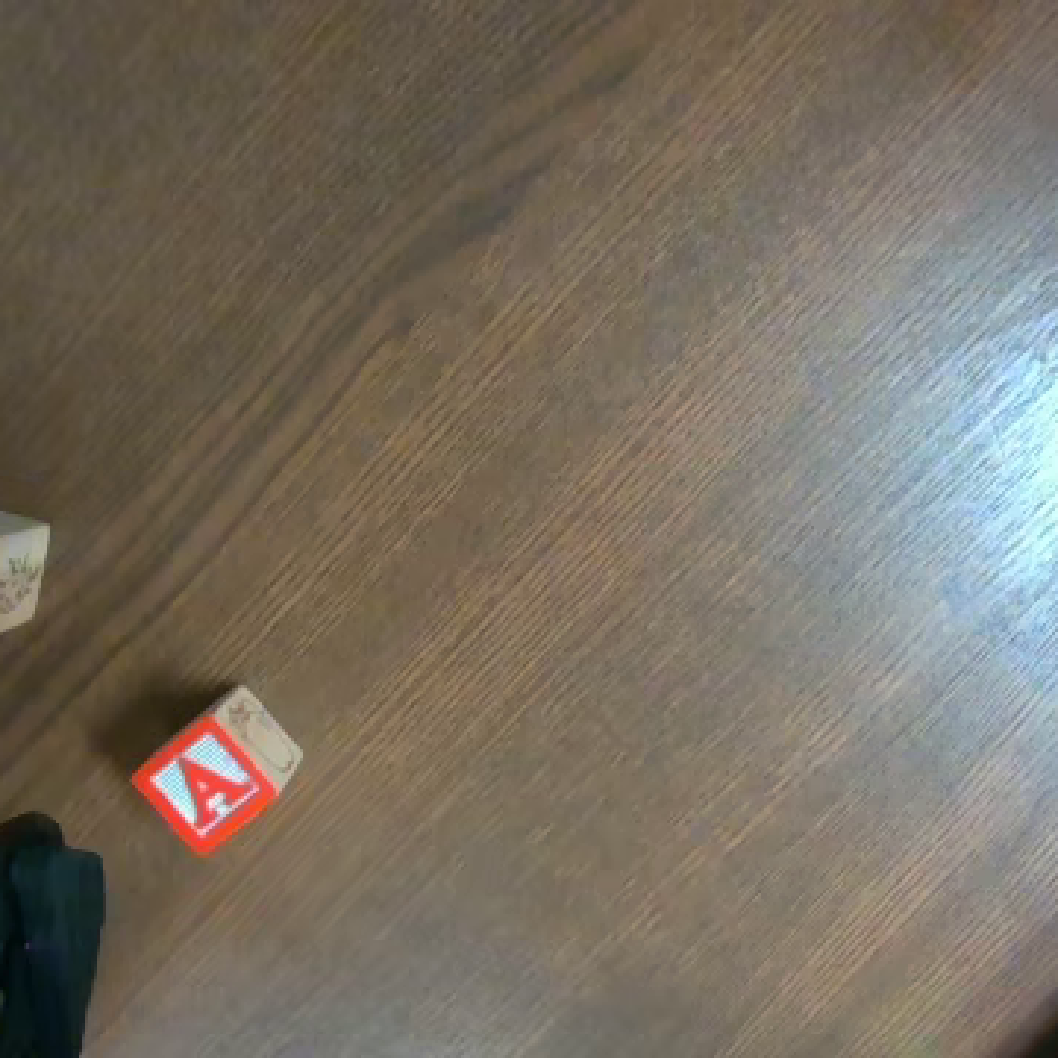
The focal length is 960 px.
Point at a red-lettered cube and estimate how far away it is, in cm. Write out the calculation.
Position in the image: (218, 774)
Opposite edges: (186, 731), (257, 813)
Size in the image = sqrt((257 - 186)^2 + (813 - 731)^2) = 108 px
Real size ≈ 3.0 cm
Depth = focal length * real size / size in the image = 960 * 3.0 / 108 = 26.7 cm
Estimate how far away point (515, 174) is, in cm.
27.4
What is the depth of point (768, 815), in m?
0.300
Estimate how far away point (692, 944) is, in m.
0.305
